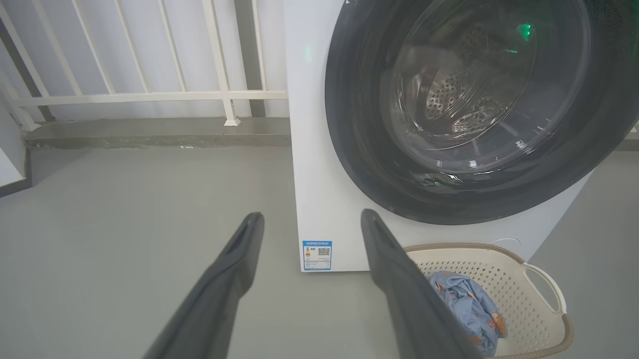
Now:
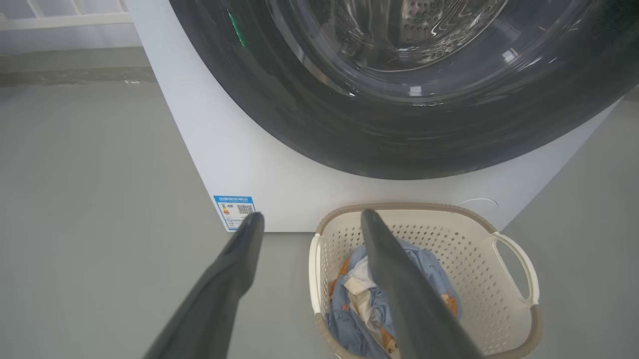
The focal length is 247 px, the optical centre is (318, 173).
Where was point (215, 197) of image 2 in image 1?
[304, 242]
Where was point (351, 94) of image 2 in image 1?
[422, 167]
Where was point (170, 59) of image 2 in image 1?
[308, 146]
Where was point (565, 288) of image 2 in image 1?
[583, 310]
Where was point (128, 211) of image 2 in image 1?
[208, 258]
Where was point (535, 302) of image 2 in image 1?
[564, 312]
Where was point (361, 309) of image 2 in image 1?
hidden
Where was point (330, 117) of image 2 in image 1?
[409, 182]
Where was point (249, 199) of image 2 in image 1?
[330, 243]
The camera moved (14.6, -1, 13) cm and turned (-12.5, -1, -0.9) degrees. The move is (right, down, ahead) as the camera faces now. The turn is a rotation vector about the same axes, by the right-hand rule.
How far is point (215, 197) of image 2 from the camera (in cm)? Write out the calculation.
Match in image 1: (304, 242)
Lens distortion: small
With the camera's turn undone = (304, 242) rotated by (12.5, 1, 0.9) degrees = (308, 186)
Parallax in x = 308 − 215 = 93 px
Pixels from centre = 308 − 318 = -10 px
Depth = (focal length × move right − pixels from centre × move ahead) ÷ parallax = (247 × 14.6 − (-10) × 13) ÷ 93 = (3606.2 − (-130)) ÷ 93 = 3736.2 ÷ 93 = 40.2 cm
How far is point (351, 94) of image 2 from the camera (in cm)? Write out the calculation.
Match in image 1: (422, 167)
Lens distortion: small
With the camera's turn undone = (422, 167) rotated by (12.5, 1, 0.9) degrees = (431, 113)
Parallax in x = 431 − 351 = 80 px
Pixels from centre = 431 − 318 = 113 px
Depth = (focal length × move right − pixels from centre × move ahead) ÷ parallax = (247 × 14.6 − 113 × 13) ÷ 80 = (3606.2 − 1469) ÷ 80 = 2137.2 ÷ 80 = 26.7 cm
